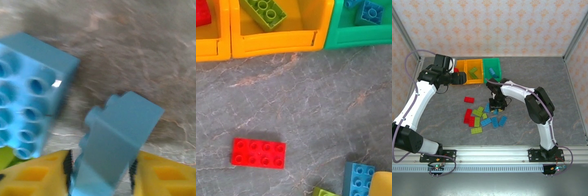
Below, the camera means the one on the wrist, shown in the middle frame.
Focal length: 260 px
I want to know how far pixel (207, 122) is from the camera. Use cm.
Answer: Maybe 31.6 cm.
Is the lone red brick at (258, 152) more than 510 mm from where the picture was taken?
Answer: No.
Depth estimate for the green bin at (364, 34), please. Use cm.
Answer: The green bin at (364, 34) sits about 35.2 cm away.
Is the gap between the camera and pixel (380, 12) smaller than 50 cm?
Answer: Yes.
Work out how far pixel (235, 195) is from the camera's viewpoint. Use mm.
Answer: It's roughly 314 mm from the lens.
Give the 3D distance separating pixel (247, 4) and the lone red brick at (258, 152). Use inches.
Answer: Straight line: 7.4 in.
